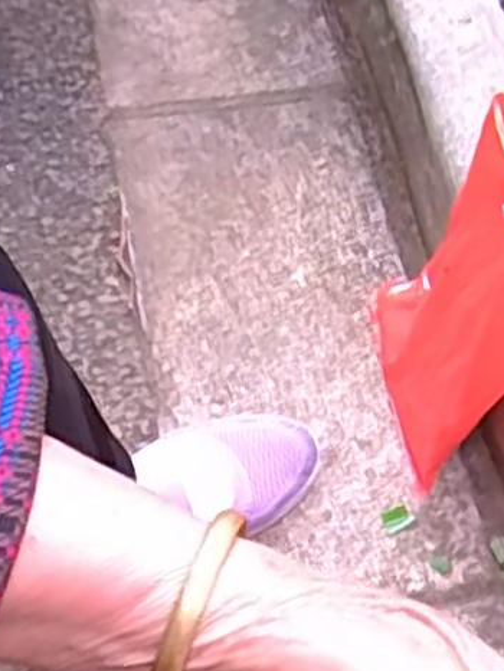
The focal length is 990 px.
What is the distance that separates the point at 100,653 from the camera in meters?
0.27

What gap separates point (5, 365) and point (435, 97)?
0.63m

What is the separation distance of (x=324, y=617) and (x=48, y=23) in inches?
34.99

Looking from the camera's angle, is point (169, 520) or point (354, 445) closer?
point (169, 520)

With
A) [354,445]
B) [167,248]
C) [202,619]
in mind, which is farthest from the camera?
[167,248]

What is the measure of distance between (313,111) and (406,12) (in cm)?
14.2

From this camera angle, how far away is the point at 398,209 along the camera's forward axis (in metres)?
0.93

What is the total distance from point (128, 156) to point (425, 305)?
32.6cm

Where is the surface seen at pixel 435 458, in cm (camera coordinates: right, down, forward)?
(14.1, 9.5, 75.5)

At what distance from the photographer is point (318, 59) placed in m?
1.02

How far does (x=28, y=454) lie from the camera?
0.864ft

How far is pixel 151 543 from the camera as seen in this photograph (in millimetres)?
262

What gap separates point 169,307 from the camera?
0.86 m

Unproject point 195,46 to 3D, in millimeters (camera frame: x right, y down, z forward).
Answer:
(-57, -295, 1018)

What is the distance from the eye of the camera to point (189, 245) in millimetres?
897

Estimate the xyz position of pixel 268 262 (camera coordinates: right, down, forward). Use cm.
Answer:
(1.5, -6.5, 88.9)

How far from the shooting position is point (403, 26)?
0.87 meters

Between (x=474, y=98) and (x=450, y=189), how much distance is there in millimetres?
86

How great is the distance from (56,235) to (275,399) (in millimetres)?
248

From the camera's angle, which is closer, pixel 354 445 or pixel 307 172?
pixel 354 445

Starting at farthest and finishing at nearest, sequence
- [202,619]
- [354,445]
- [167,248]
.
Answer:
1. [167,248]
2. [354,445]
3. [202,619]

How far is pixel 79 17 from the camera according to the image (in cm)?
102.4

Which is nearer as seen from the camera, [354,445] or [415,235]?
[354,445]
